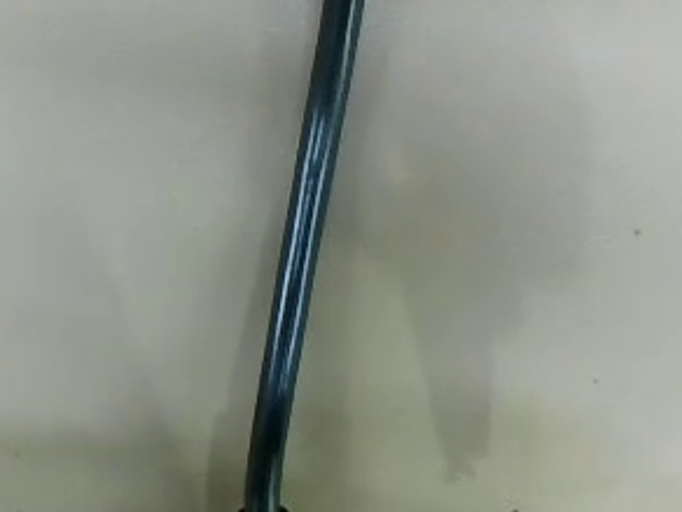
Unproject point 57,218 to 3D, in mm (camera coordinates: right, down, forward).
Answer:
(-52, -7, 150)

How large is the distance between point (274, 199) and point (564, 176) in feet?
0.17

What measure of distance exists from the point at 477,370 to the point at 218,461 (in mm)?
54

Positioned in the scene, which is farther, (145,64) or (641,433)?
(641,433)

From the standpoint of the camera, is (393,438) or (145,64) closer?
(145,64)

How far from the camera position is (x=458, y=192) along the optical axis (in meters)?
0.15

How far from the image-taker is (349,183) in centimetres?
14.9

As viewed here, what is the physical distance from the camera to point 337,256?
0.501 ft

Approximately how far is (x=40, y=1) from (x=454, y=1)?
7.2cm

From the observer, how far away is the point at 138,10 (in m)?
0.14

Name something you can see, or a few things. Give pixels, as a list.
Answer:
- cable (321,176)

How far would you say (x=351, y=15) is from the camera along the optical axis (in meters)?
0.14

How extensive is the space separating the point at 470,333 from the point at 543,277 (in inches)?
0.67

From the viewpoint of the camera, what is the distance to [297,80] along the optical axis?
144 millimetres

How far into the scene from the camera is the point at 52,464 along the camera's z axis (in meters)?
0.17

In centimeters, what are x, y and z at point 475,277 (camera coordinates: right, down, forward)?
(2.5, 0.4, 15.4)

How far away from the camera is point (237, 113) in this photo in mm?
145
